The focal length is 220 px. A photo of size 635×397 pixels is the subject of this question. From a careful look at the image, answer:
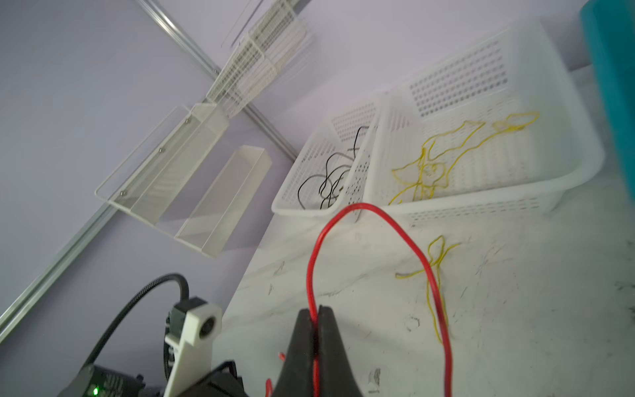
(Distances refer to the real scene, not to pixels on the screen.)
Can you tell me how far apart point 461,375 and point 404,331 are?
0.077m

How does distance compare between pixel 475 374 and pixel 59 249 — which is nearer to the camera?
pixel 475 374

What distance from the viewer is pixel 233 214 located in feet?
2.034

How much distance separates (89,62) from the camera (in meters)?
0.557

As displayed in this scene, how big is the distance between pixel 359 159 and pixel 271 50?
0.373 m

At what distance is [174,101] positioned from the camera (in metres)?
0.678

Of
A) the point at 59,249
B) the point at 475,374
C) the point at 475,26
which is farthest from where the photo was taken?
the point at 59,249

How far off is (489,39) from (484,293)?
41.6 centimetres

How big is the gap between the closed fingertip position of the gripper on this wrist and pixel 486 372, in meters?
0.288

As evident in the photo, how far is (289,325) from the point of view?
0.478 m

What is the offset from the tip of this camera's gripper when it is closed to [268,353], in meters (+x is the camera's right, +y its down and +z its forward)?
(-0.094, 0.270, 0.377)

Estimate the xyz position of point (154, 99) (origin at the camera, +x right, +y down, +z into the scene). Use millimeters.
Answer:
(-461, -251, 644)

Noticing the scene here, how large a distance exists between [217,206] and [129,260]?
0.808ft

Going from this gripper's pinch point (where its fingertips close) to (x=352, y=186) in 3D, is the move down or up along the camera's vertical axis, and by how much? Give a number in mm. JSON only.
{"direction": "up", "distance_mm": 60}

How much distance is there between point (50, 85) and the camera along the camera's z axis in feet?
1.673

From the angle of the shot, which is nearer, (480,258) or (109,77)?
(480,258)

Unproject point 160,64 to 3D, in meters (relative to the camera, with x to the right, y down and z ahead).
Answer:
(-0.456, -0.354, 0.662)

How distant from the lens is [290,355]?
6.8cm

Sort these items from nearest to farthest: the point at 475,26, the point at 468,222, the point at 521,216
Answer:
1. the point at 521,216
2. the point at 468,222
3. the point at 475,26

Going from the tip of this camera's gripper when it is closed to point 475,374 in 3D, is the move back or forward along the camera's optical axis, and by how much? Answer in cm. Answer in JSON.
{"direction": "forward", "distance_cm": 16.1}

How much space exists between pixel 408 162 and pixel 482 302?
278mm

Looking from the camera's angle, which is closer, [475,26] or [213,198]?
[475,26]

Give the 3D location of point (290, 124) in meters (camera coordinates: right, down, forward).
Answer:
(-0.086, -0.237, 0.834)

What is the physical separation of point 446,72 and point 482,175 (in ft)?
0.759

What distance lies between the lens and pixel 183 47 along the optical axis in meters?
0.701

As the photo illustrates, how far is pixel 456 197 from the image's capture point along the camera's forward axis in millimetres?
276

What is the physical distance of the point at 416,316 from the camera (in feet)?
1.078
